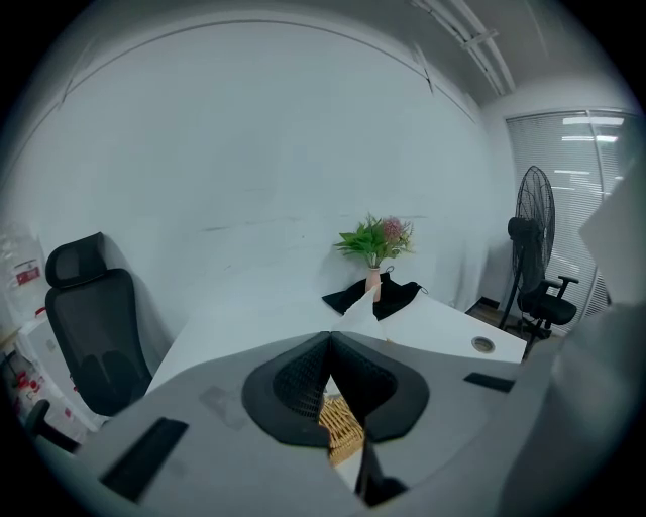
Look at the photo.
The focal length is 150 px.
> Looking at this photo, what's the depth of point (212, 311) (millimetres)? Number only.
453
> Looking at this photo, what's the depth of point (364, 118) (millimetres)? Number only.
510
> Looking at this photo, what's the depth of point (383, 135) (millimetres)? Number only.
555
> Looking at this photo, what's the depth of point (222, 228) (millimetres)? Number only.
425
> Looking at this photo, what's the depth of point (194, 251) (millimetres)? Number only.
402
